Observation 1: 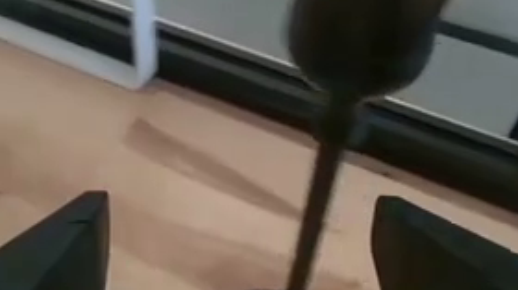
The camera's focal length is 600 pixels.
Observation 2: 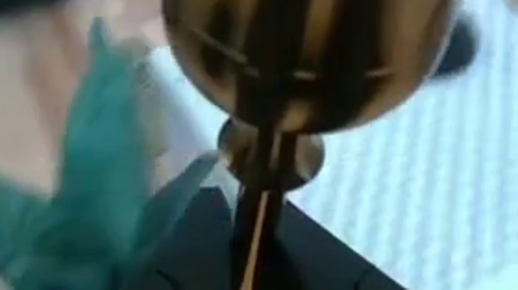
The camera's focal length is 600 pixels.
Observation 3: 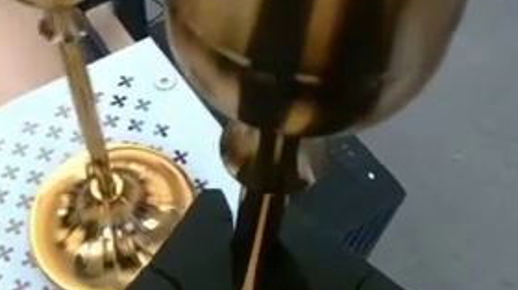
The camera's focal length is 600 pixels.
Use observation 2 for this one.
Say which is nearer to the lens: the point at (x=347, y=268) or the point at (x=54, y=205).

point at (x=347, y=268)

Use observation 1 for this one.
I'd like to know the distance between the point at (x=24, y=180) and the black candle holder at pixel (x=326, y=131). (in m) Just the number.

0.177

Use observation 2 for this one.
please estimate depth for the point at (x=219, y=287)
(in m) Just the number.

0.071

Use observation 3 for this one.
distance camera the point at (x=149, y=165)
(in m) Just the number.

0.241

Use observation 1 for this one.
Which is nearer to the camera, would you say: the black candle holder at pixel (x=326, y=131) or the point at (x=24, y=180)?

black candle holder at pixel (x=326, y=131)

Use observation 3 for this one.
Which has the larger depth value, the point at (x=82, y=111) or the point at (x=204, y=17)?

point at (x=82, y=111)

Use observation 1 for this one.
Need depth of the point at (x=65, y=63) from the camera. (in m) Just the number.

0.305

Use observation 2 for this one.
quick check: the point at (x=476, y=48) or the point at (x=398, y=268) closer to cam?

point at (x=398, y=268)

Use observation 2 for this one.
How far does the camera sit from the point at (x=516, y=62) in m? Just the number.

0.377

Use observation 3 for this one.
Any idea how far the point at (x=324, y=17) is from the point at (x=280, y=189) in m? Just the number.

0.029

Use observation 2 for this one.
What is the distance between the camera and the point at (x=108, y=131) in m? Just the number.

0.269

